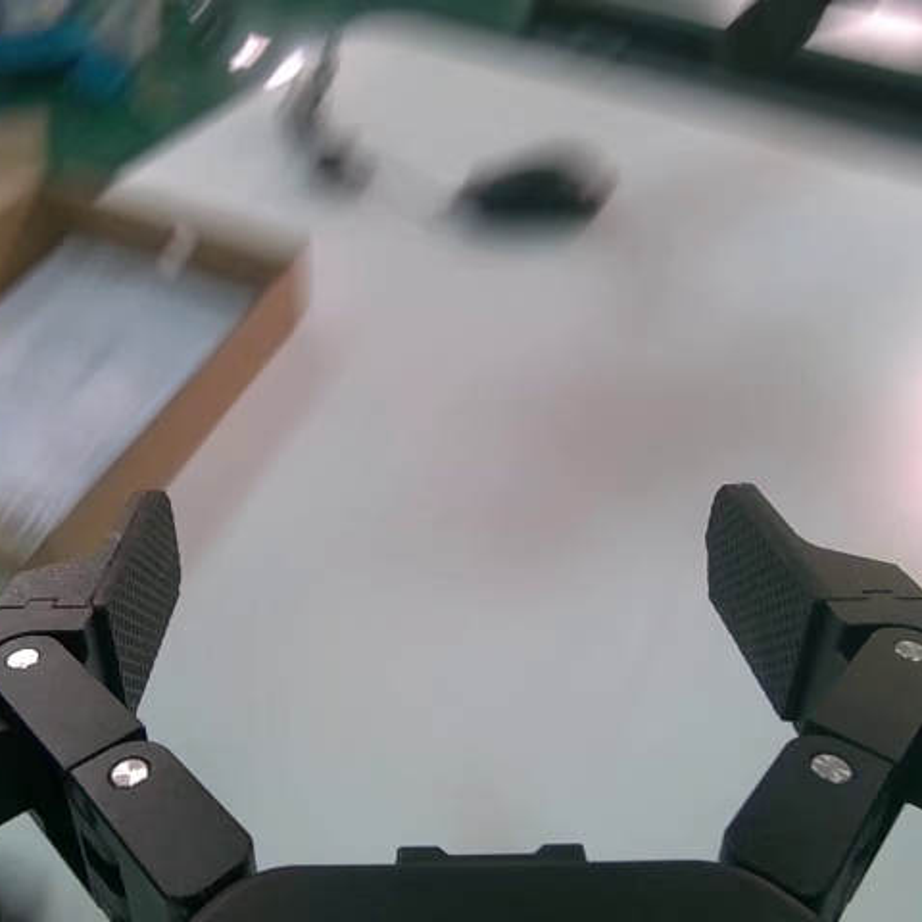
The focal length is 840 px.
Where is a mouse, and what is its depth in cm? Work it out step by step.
Position in the image: (546, 187)
Endpoints: (463, 184), (613, 184)
Size in pixels = 613 - 463 = 150 px
Physical size ≈ 11.1 cm
Depth = focal length * physical size / size in pixels = 840 * 11.1 / 150 = 62.2 cm
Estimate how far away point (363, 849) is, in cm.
30.1
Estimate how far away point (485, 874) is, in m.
0.072
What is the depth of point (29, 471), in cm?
41.2
